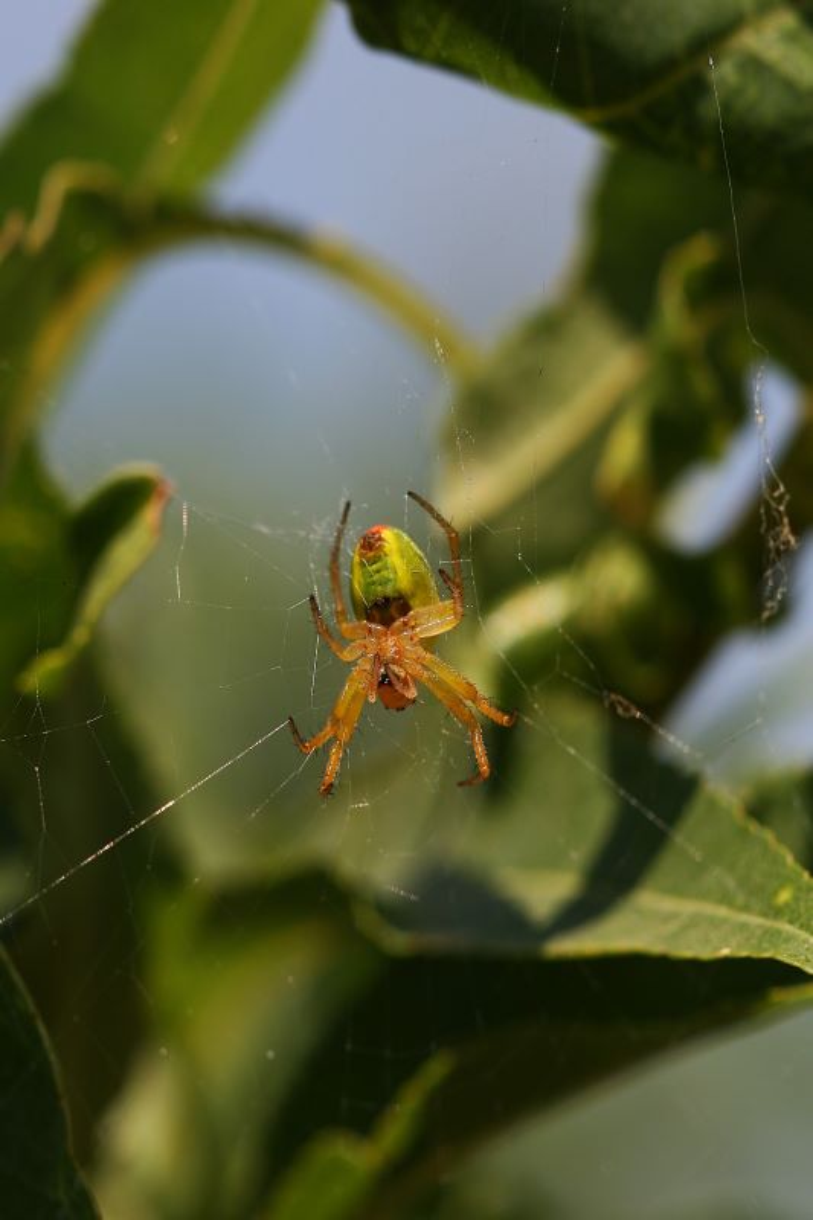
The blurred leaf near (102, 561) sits 8.7 cm from the camera.
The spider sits 11.7 cm from the camera.
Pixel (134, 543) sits 8.6 cm from the camera.
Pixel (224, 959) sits 9.8 cm from the camera.
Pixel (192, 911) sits 9.6 cm from the camera.
